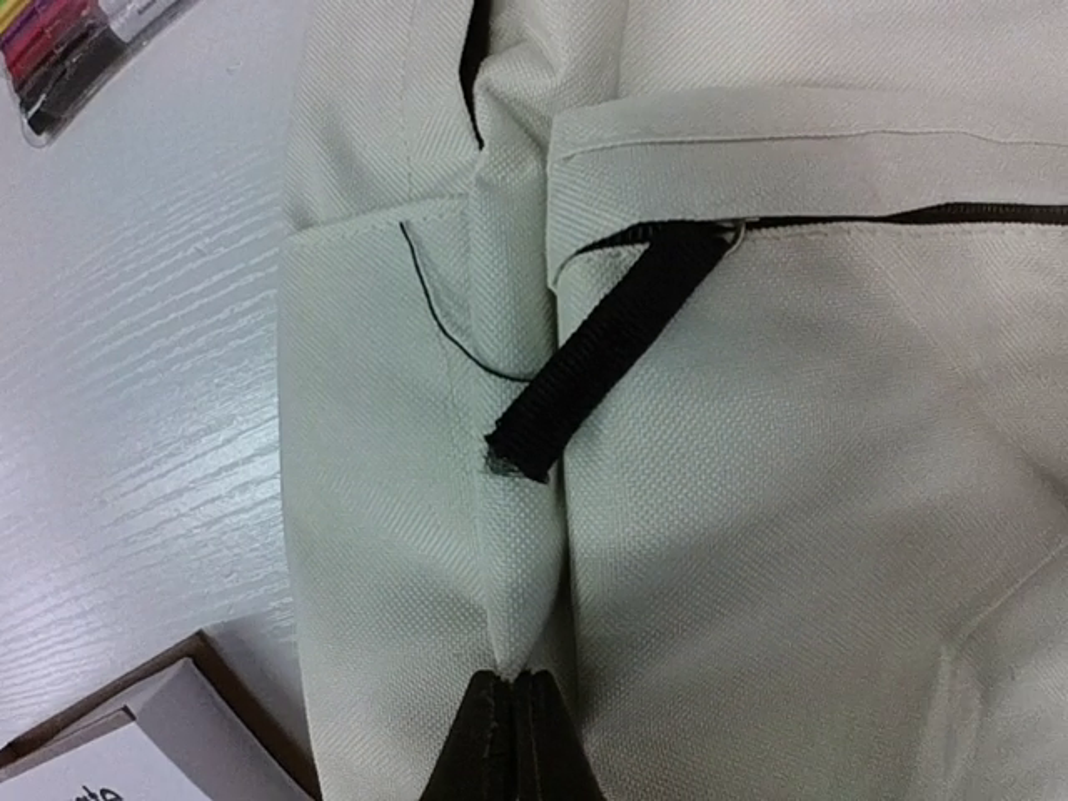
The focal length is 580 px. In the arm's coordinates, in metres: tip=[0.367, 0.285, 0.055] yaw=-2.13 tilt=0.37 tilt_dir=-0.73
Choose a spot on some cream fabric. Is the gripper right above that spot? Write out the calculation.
Cream fabric: at (521, 641)
Where the gripper would land: (534, 689)
Offset right in the image ≈ -0.002 m
Offset up in the image ≈ 0.009 m
Image right, in the arm's axes = (cos(yaw), sin(yaw)) = (cos(-2.13), sin(-2.13)) = (-0.531, -0.848)
Image up, in the arm's axes = (-sin(yaw), cos(yaw)) = (0.848, -0.531)
Move = offset right × image right + offset up × image up = -0.002 × (-0.531, -0.848) + 0.009 × (0.848, -0.531) = (0.009, -0.003) m
Target = tip + move = (0.367, 0.285) + (0.009, -0.003) = (0.376, 0.282) m
Distance to move = √(0.009² + (-0.003)²) = 0.009 m
Lined up (within 0.02 m)? 0.009 < 0.02, so yes
